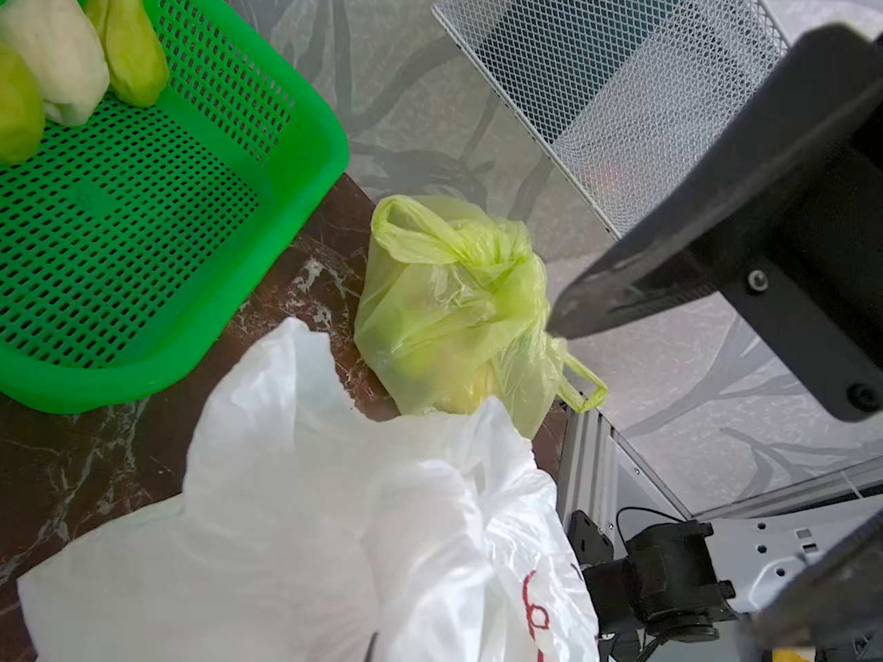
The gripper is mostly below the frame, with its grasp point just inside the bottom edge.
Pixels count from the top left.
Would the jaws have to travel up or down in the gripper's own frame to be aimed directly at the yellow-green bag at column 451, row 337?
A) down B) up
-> A
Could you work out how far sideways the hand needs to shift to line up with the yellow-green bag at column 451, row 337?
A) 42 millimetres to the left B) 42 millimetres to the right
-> B
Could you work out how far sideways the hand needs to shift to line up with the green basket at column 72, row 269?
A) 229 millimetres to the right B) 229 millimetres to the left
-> B
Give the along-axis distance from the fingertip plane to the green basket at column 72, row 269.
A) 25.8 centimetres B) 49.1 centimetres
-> A
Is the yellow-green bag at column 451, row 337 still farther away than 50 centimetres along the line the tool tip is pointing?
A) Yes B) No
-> B
